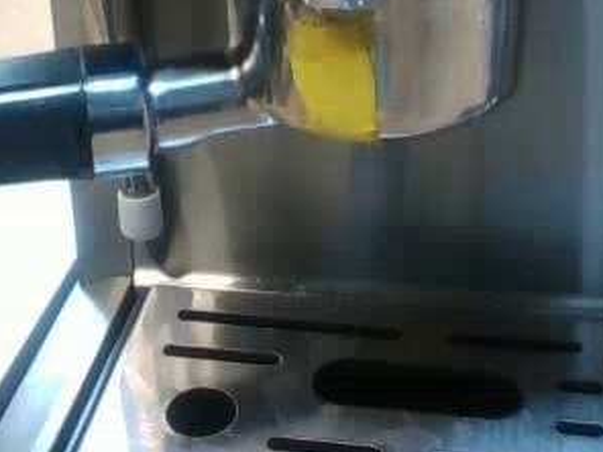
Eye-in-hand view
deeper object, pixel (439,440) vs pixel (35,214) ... Pixel (35,214)
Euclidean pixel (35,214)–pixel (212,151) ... 10.0 centimeters
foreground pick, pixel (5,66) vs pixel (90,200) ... Pixel (5,66)
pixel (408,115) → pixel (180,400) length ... 13.2 centimeters
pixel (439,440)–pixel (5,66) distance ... 14.9 centimeters
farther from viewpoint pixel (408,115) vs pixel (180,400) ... Pixel (180,400)
